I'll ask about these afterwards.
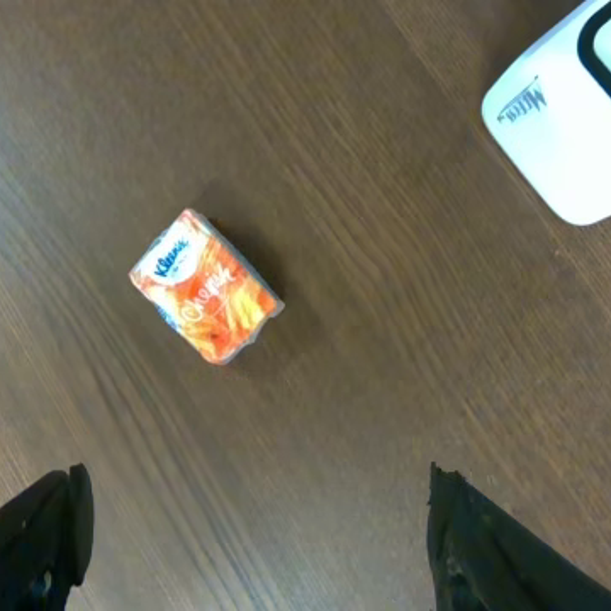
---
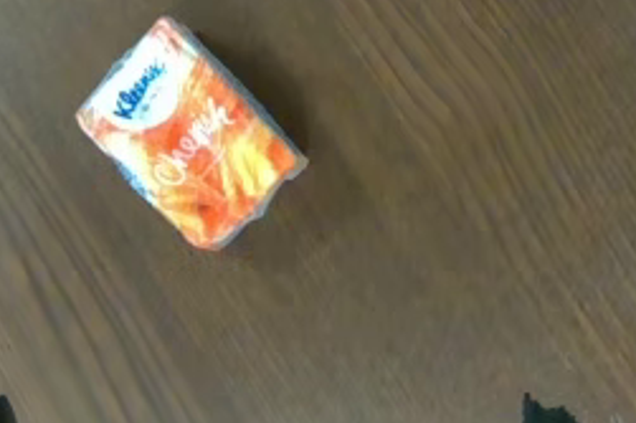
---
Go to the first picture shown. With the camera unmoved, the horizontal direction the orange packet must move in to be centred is right.
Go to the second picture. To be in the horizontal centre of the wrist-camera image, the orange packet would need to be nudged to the right.
